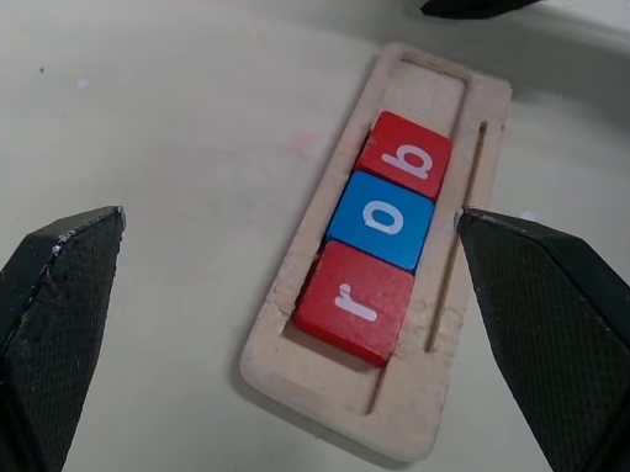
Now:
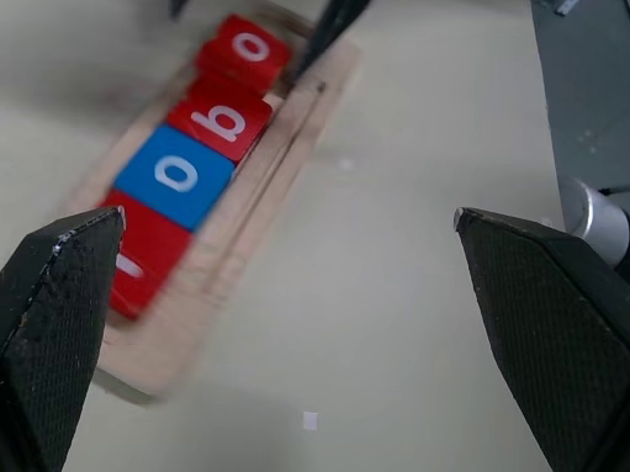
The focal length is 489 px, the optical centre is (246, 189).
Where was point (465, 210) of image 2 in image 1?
on the gripper
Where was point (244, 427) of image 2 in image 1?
out of view
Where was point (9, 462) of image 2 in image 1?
on the gripper
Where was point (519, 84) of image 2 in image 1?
out of view
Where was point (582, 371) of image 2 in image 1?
on the gripper
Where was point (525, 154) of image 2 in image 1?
out of view
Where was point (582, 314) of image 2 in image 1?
on the gripper
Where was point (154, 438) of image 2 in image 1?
out of view
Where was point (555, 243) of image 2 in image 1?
on the gripper
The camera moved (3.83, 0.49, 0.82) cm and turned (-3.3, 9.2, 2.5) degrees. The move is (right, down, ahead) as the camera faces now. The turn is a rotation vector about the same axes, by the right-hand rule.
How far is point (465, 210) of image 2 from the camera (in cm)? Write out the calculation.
In image 1: it moves with the camera, so can't triangulate
Depth ≈ 9.9 cm
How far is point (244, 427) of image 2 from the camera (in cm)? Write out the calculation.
In image 1: out of view, so can't triangulate
Depth ≈ 13.3 cm
